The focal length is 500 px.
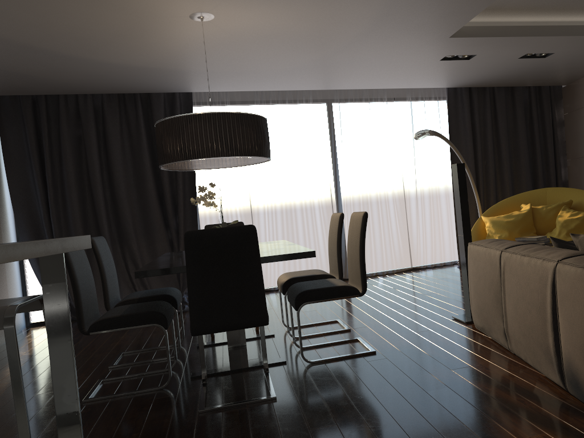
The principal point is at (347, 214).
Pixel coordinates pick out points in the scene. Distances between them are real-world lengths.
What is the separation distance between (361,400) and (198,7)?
9.22 ft

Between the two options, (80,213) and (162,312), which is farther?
(80,213)

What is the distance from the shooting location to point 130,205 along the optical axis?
584 cm

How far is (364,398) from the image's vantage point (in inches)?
104

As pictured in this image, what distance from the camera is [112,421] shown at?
8.70 feet

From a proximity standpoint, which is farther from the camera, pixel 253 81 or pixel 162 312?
pixel 253 81

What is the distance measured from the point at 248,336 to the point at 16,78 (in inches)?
128

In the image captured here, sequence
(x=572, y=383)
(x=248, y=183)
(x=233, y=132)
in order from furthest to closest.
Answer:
(x=248, y=183)
(x=233, y=132)
(x=572, y=383)

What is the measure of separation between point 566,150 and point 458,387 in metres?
6.06

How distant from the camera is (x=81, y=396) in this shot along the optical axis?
310 cm

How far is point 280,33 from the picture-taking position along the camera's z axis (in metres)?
4.20

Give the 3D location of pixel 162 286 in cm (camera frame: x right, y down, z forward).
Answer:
(-219, 86, 595)

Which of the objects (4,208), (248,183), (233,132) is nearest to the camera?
(233,132)

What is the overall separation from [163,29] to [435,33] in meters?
2.33

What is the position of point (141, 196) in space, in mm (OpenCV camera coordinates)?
(-2407, -206, 5878)

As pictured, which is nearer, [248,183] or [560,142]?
[248,183]

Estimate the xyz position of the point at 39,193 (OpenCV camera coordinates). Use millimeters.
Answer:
(-3375, -223, 5496)

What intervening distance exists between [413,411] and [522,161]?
18.9 ft

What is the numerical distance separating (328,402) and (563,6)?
4.19 metres

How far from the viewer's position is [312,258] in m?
6.73

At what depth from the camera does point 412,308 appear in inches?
186

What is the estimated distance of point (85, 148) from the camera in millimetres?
5628

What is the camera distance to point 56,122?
18.4 feet
